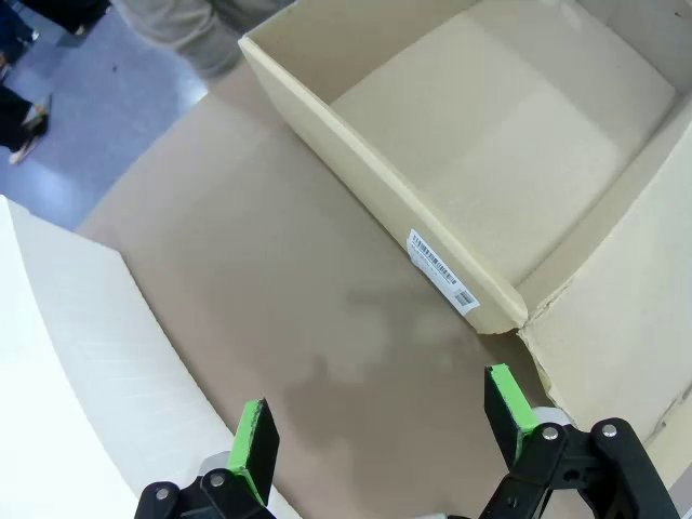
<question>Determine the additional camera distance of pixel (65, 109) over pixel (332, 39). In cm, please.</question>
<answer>approximately 119.0 cm</answer>
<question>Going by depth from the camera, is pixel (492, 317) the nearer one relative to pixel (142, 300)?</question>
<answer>yes</answer>
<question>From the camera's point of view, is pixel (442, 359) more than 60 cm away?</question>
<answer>no</answer>
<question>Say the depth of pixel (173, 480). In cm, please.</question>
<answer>approximately 18.1 cm</answer>
